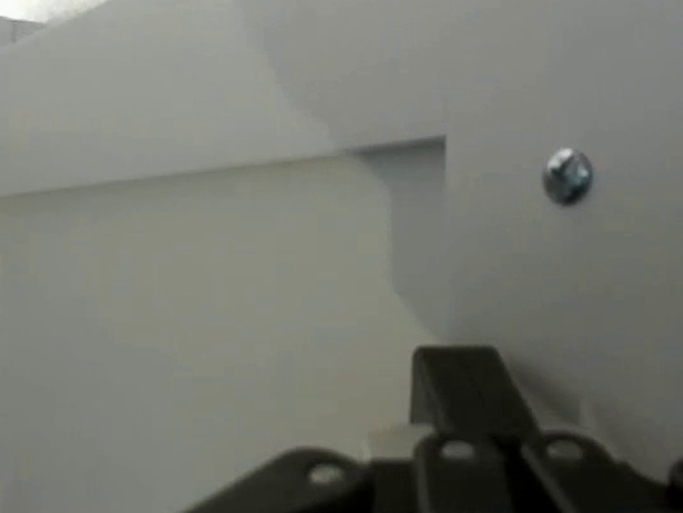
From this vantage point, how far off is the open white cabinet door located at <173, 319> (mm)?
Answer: About 281 mm from the camera.
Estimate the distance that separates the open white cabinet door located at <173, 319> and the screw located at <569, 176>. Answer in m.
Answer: ~0.146 m
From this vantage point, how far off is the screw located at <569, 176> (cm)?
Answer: Its depth is about 17.2 cm.
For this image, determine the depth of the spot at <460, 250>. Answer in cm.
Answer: Depth: 19.1 cm.
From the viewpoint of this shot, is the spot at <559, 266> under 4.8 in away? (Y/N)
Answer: N
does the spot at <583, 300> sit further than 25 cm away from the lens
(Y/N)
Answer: N
